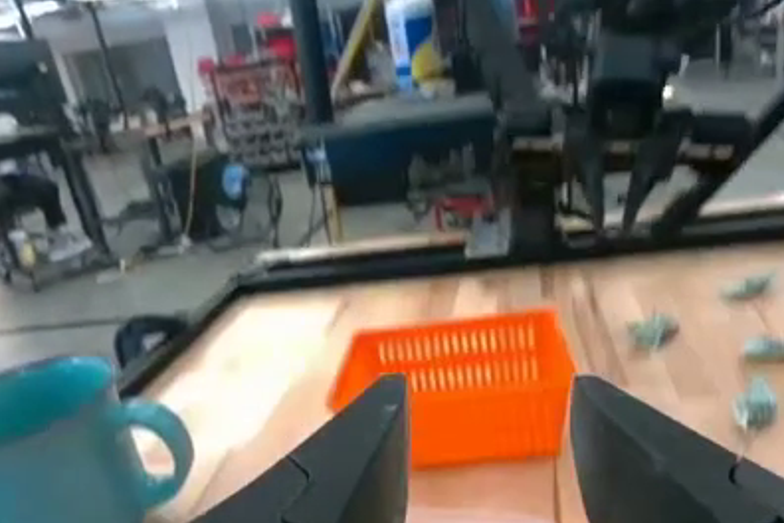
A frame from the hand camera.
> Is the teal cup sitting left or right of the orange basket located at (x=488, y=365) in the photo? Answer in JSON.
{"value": "left"}
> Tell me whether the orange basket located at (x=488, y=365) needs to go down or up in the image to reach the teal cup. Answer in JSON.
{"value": "down"}
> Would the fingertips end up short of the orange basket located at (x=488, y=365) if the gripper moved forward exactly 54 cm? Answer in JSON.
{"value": false}
